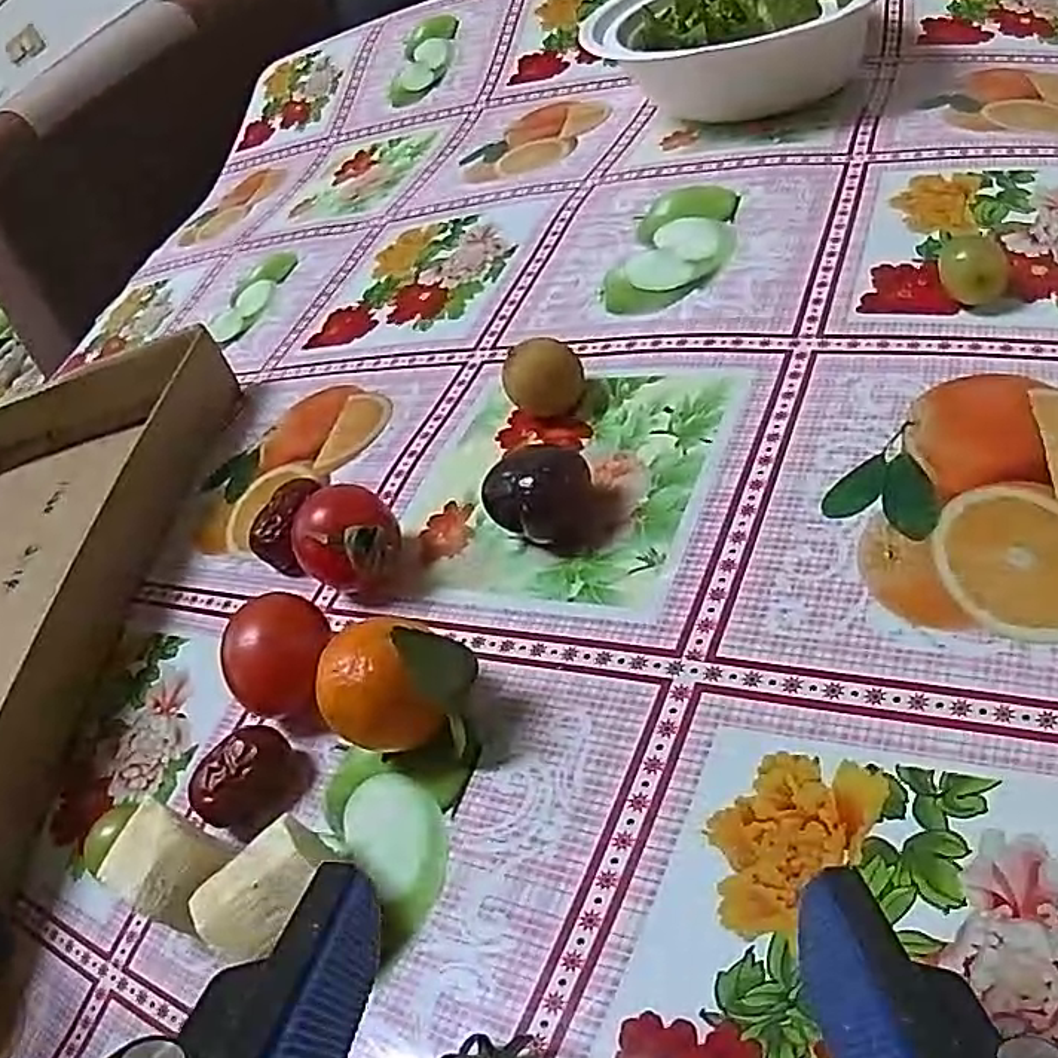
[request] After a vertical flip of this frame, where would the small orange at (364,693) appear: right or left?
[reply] Left.
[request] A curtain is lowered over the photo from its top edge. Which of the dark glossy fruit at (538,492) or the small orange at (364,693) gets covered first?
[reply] The dark glossy fruit.
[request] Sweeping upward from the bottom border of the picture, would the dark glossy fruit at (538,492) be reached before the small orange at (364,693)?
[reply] No.
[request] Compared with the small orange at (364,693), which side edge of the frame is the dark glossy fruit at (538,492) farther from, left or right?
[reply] Left.
